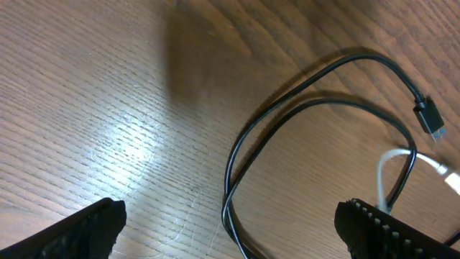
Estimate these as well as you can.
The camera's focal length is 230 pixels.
Estimate how far the plug at x=425, y=110 sits to the left or right of the gripper tips. Roughly is fine. 165 millimetres to the right.
Tell me how much farther the gripper must advance to line up with the plug at x=425, y=110. Roughly is fine. 112 millimetres.
